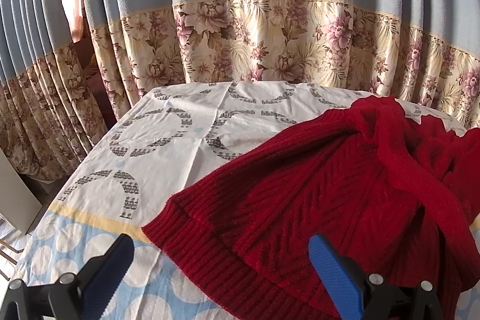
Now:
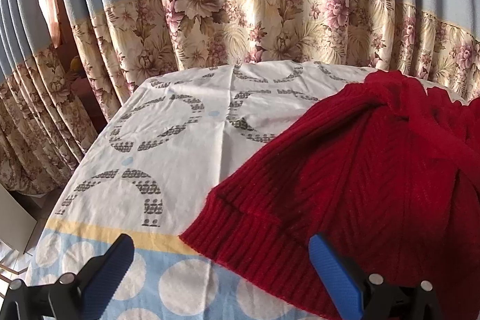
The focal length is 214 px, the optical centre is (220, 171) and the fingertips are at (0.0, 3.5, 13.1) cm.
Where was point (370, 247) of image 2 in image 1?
[292, 264]
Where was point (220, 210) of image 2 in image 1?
[173, 212]
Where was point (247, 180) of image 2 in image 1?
[199, 192]
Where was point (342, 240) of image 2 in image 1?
[266, 253]
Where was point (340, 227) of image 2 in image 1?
[268, 242]
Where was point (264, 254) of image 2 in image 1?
[195, 251]
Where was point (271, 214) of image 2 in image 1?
[209, 221]
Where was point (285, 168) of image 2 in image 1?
[236, 185]
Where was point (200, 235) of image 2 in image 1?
[155, 229]
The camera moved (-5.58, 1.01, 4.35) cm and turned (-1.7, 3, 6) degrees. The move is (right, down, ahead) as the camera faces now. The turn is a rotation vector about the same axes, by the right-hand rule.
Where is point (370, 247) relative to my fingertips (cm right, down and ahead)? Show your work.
Match in image 1: (292, 264)
Lens distortion: too large to triangulate
Estimated depth ≈ 13.0 cm
Right of the camera ≈ 11.9 cm
Down from the camera ≈ 6.0 cm
From the fingertips = (right, down, depth) - fingertips = (11.9, 6.0, 13.0) - (0.0, 3.5, 13.1) = (11.9, 2.5, -0.1) cm
Between the fingers? no
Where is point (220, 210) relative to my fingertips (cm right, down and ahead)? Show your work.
Match in image 1: (173, 212)
Lens distortion: small
Corrected for the turn = (173, 212) rotated by (1.7, -3, -6) degrees = (166, 211)
Disparity in x = 166 - 220 = -54 px
Pixels from centre = 166 - 220 = -54 px
Depth = (focal length * move right - pixels from centre * move ahead) / disparity = (214 * (-5.58) - (-54) * 4.35) / (-54) = (-1194.12 - (-234.9)) / (-54) = -959.22 / (-54) = 17.8 cm
Right of the camera = (x - centre x) * depth / focal length = (220 - 220) * 17.8 / 214 = 0.0 cm
Down from the camera = (y - centre y) * depth / focal length = (210 - 171) * 17.8 / 214 = 3.2 cm
From the fingertips = (right, down, depth) - fingertips = (0.0, 3.2, 17.8) - (0.0, 3.5, 13.1) = (0.0, -0.3, 4.7) cm
Between the fingers? no
